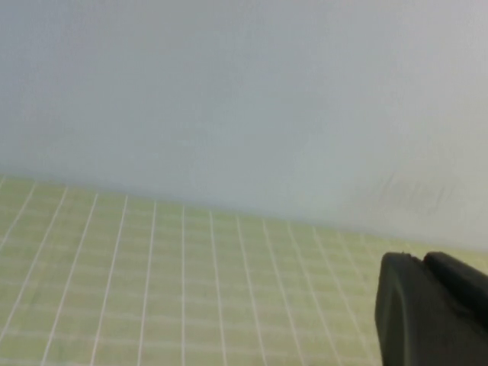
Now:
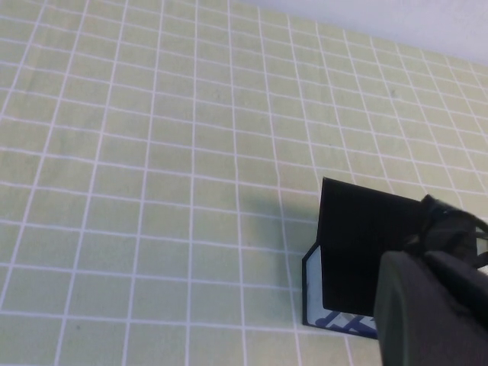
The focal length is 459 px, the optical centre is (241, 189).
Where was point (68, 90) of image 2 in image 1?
[67, 301]
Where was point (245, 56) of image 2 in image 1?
[227, 256]
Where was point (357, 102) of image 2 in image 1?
[332, 289]
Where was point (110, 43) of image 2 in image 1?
[106, 256]
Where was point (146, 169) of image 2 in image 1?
out of view
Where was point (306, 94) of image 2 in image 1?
[285, 285]
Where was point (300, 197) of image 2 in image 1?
out of view
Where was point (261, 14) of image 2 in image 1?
[239, 219]
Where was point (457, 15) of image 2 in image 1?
[406, 207]
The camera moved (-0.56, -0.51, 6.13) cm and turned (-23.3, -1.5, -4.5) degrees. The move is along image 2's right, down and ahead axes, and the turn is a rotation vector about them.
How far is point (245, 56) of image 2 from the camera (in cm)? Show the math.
Match in image 1: (227, 256)
Lens distortion: small
Corrected for the turn = (227, 256) rotated by (23.3, 1.5, 4.5) degrees = (241, 65)
Parallax in y = 65 - 56 = 9 px, too small to triangulate
Estimated depth ~ 64.4 cm
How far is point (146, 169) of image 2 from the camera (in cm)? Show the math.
Match in image 1: out of view, so can't triangulate
Estimated depth ~ 47.7 cm
